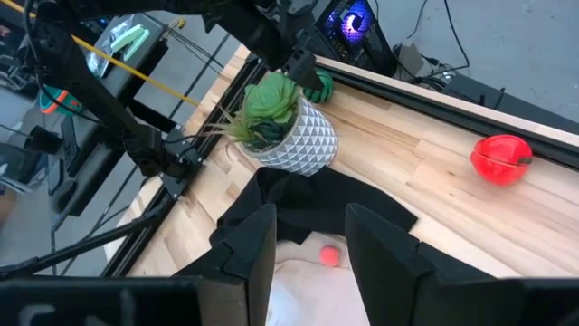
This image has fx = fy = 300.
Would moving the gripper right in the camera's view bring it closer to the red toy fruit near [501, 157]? yes
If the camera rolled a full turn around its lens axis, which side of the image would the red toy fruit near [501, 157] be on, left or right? right
